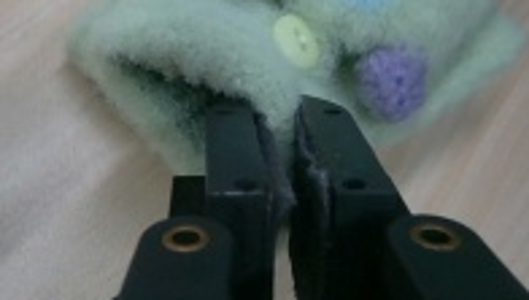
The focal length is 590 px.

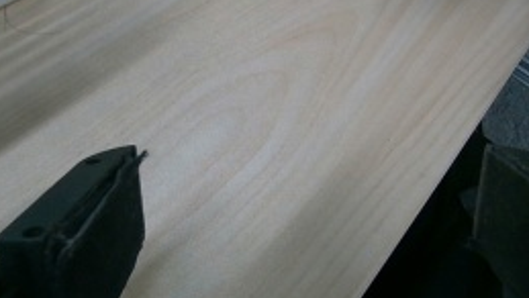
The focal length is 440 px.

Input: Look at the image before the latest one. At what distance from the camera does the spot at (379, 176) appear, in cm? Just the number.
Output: 8.0
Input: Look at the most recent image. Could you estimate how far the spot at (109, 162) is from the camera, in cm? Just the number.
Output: 8.0
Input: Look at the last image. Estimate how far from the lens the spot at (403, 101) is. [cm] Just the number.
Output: 15.7
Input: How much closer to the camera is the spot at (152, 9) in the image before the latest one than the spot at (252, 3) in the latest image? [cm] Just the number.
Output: 6.8
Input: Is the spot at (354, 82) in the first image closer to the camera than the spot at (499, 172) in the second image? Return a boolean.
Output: false
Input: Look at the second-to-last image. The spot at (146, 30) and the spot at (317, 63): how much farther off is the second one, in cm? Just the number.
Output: 2.5
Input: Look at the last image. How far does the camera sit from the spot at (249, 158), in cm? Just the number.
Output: 13.3
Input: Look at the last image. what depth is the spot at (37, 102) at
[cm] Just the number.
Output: 12.8
